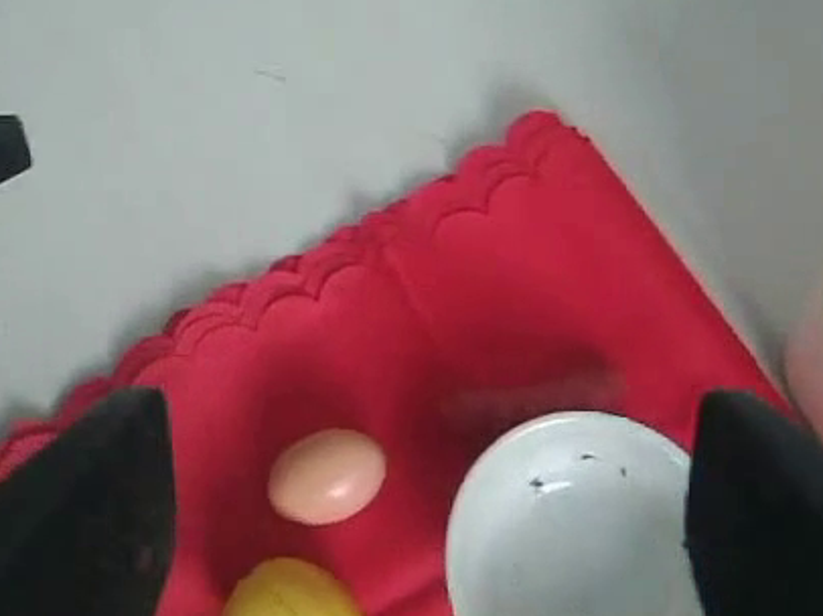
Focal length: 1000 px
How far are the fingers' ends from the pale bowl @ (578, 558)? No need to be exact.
Roughly 16 in.
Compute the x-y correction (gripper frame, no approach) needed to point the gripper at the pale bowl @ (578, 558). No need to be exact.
You'd move 3 in right and 10 in down.
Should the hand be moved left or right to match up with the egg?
Left!
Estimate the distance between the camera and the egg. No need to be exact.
19 in, roughly.
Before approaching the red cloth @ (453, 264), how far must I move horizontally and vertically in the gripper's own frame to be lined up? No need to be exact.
Shift 1 in right and 7 in down.
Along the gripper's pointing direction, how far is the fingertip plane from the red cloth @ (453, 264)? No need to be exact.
Roughly 16 in.
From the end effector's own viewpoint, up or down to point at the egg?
Down.
